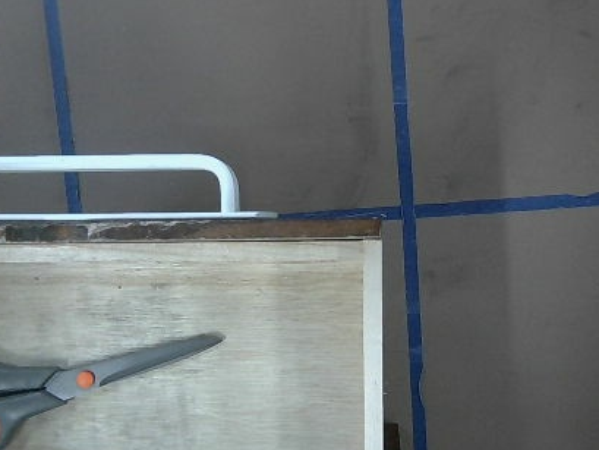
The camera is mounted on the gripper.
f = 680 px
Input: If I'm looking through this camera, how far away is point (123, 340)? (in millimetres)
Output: Approximately 398 millimetres.
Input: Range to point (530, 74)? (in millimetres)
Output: 465 millimetres or so.
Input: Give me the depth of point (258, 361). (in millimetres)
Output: It's roughly 388 millimetres from the lens.
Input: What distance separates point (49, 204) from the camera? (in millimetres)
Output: Its depth is about 524 millimetres.
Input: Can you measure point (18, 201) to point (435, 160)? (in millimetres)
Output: Best guess: 310 millimetres.
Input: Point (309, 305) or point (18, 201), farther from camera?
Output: It's point (18, 201).
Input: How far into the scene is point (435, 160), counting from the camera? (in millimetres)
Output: It's roughly 480 millimetres from the lens.
